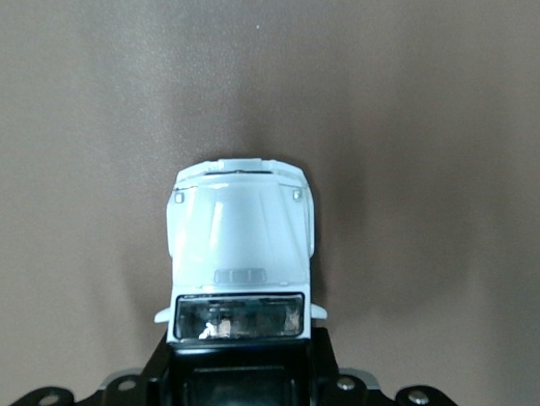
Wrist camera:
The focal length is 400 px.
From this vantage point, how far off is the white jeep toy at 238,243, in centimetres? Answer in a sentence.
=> The white jeep toy at 238,243 lies at roughly 12.9 cm from the camera.
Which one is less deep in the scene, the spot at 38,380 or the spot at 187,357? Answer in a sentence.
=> Of the spot at 38,380 and the spot at 187,357, the camera is closer to the spot at 187,357.
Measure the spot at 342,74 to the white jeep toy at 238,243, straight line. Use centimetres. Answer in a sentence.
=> The distance of the spot at 342,74 from the white jeep toy at 238,243 is about 7.4 cm.
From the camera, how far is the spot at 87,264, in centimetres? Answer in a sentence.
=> Seen from the camera, the spot at 87,264 lies at a depth of 16.2 cm.
